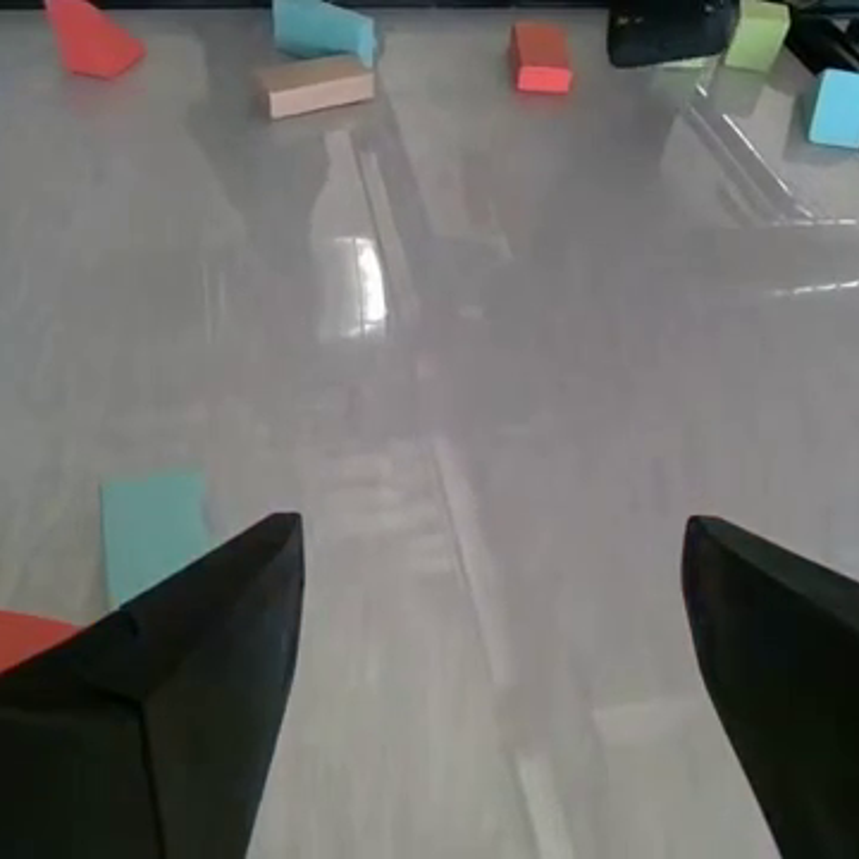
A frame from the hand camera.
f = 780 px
<question>If this photo were rotated 90 degrees counterclockwise, would the tan block at x=311, y=84 be below or above the teal block at x=158, y=538?
(A) below (B) above</question>
<answer>(B)</answer>
<question>If the two were slid sideways, each keeping its distance from the camera, until they overlapped in the picture, which of the teal block at x=158, y=538 or the tan block at x=311, y=84 would be on top?
(A) the teal block (B) the tan block</question>
<answer>(A)</answer>
<question>If the teal block at x=158, y=538 were mistakenly moved to exactly where the tan block at x=311, y=84 is, would it shift to the right or left?
(A) right (B) left</question>
<answer>(A)</answer>
